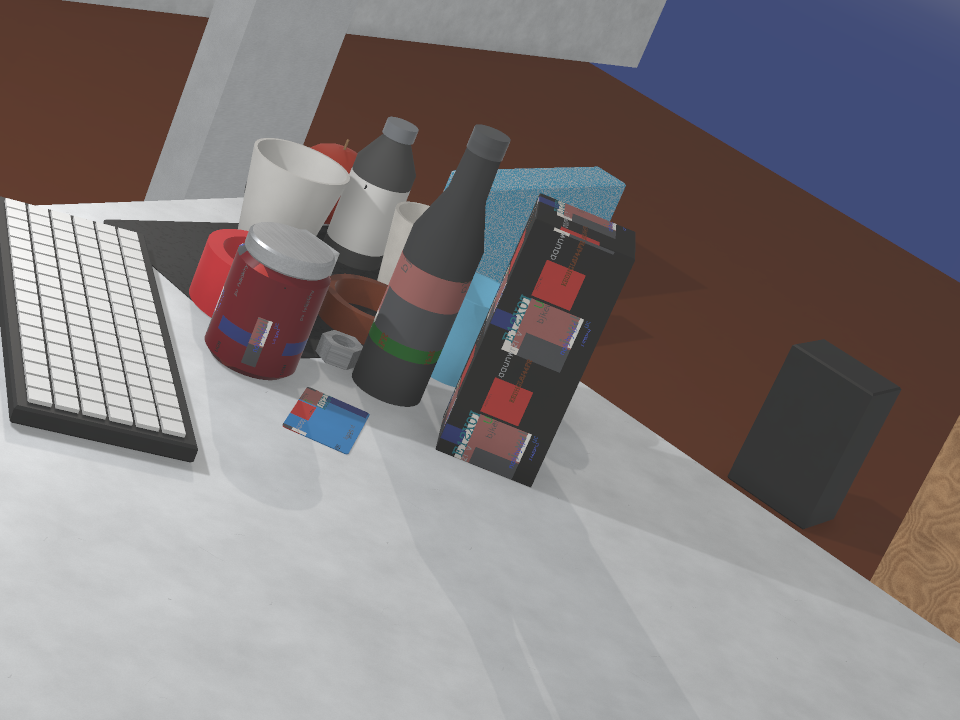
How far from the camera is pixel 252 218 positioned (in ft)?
6.011

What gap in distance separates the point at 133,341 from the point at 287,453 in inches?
5.69

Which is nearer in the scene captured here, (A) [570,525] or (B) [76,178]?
(A) [570,525]

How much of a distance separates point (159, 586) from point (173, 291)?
45.8cm

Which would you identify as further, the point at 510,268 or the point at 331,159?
the point at 331,159

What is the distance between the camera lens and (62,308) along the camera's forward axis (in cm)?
154.6

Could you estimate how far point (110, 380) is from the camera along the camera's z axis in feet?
4.835

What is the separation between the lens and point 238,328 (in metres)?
1.589

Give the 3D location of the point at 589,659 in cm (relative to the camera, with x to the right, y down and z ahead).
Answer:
(7.5, 20.4, 141.8)

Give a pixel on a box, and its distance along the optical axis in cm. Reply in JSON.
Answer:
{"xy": [536, 340], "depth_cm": 158.3}

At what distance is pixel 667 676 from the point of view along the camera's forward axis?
144.0 cm

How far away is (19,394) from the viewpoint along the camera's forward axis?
1407mm

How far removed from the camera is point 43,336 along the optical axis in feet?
4.919

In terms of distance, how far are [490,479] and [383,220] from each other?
0.364 meters

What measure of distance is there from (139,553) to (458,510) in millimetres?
305

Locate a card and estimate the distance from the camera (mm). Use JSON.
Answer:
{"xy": [326, 420], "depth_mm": 1592}

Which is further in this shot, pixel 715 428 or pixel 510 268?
pixel 715 428

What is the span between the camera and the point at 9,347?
57.69 inches

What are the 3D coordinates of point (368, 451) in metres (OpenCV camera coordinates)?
(-0.084, 0.069, 1.574)
